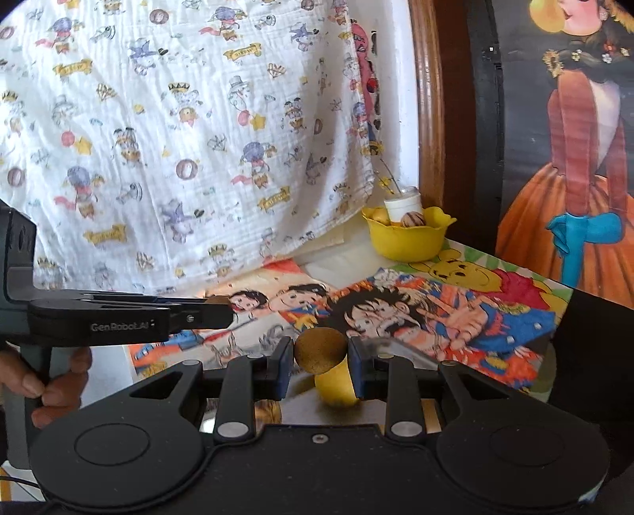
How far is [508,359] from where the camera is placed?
1.092 ft

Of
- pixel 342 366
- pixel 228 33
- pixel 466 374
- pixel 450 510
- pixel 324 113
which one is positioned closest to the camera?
pixel 450 510

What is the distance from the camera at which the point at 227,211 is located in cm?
48.6

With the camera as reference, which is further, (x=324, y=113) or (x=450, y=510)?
(x=324, y=113)

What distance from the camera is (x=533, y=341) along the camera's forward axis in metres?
0.337

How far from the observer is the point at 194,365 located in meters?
0.086

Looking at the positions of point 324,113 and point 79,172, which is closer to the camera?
point 79,172

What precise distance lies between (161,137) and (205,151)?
80 mm

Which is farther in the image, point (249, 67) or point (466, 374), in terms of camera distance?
point (249, 67)

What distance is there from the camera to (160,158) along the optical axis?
0.390 m

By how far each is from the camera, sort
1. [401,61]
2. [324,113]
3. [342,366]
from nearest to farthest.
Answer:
[342,366] < [324,113] < [401,61]

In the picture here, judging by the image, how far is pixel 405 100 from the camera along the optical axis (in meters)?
0.686

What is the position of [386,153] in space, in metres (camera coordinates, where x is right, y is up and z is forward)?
(0.177, 0.317, 0.732)

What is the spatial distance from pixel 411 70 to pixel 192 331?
0.802 meters

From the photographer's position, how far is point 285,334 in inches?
16.92

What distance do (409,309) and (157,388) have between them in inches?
18.05

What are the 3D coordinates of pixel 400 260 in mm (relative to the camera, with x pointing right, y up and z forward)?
(178, 28, 640)

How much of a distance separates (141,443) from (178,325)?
11.3 centimetres

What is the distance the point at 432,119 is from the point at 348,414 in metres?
0.692

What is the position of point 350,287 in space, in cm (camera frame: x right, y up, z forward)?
(5.8, -2.7, 56.7)

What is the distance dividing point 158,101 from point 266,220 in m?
0.295

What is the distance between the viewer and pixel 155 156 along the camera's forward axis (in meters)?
0.385

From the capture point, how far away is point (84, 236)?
13.78 inches
